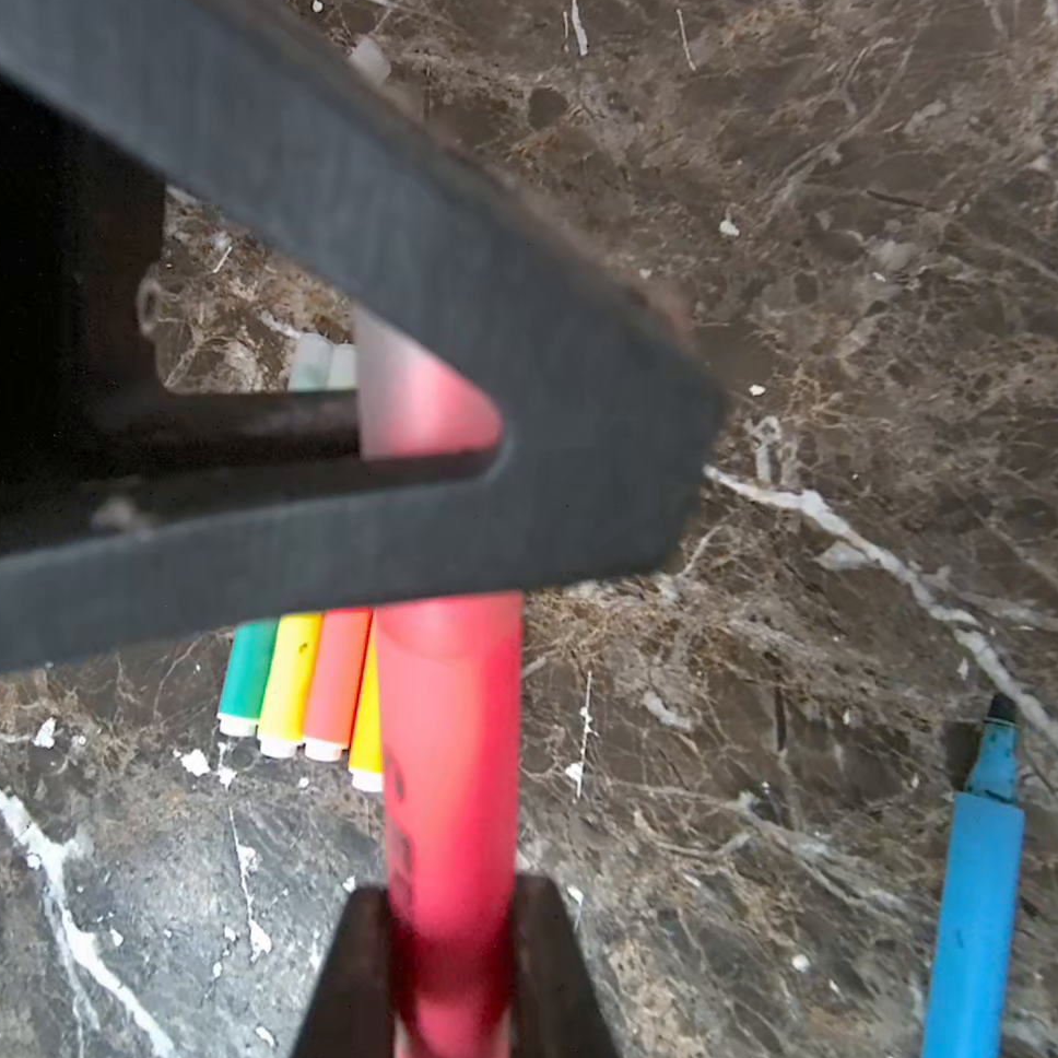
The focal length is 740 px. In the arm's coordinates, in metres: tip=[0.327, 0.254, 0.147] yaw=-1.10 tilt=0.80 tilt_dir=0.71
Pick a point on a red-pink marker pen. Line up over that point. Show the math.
Red-pink marker pen: pixel (453, 742)
Going straight down, the gripper lands at: (456, 926)
Offset right in the image ≈ 0.005 m
Offset up in the image ≈ 0.021 m
Image right, in the arm's axes = (cos(yaw), sin(yaw)) = (cos(-1.10), sin(-1.10)) = (0.454, -0.891)
Image up, in the arm's axes = (-sin(yaw), cos(yaw)) = (0.891, 0.454)
Move = offset right × image right + offset up × image up = 0.005 × (0.454, -0.891) + 0.021 × (0.891, 0.454) = (0.021, 0.005) m
New position = tip + move = (0.327, 0.254) + (0.021, 0.005) = (0.348, 0.259) m
Distance to move = √(0.021² + 0.005²) = 0.022 m
Lined up already (within 0.02 m)? 0.022 ≥ 0.02, so no
